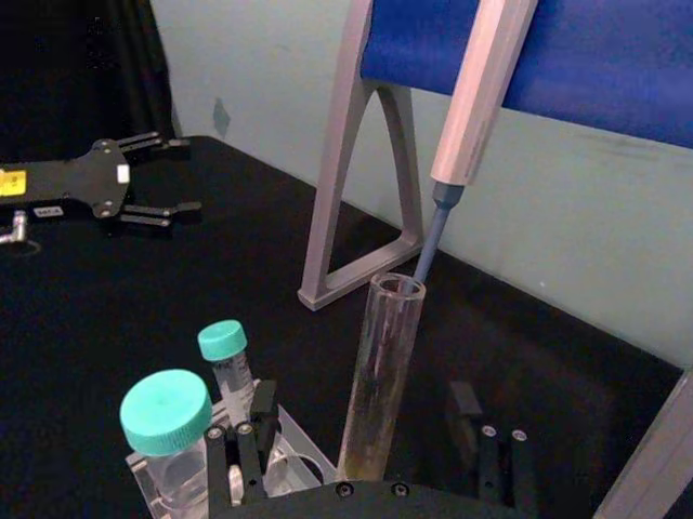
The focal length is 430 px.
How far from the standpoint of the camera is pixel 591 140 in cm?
33.0

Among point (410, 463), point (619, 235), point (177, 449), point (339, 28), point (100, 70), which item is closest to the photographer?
point (177, 449)

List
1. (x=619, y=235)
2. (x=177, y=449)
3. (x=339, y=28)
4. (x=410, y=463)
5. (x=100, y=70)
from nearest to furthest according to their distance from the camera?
1. (x=177, y=449)
2. (x=410, y=463)
3. (x=619, y=235)
4. (x=339, y=28)
5. (x=100, y=70)

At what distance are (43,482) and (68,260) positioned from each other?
0.284 meters

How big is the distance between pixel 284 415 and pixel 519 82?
0.729ft

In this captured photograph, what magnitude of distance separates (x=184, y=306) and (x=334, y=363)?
164 mm

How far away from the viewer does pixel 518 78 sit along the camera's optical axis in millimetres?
233

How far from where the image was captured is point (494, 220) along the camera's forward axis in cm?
42.4

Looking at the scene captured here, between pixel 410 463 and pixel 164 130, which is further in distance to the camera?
pixel 164 130

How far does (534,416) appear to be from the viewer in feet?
0.999

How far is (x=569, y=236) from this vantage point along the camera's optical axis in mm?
374

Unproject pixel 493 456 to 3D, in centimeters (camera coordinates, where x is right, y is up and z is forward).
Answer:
(4.5, -6.0, 12.8)

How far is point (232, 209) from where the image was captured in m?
0.580

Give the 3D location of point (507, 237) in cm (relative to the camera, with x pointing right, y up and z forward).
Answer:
(16.2, 2.2, 42.1)

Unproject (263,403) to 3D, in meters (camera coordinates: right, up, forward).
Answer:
(-0.028, -0.051, 0.149)

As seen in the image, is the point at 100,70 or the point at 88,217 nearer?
the point at 88,217

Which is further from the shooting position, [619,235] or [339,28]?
[339,28]

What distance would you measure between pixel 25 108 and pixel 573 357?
3.216 feet

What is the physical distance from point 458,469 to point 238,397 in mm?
156

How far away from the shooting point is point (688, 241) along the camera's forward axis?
30.8cm

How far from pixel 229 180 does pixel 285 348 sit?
37.7 centimetres

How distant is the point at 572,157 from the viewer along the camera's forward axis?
0.346 metres

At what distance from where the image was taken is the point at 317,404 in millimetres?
316
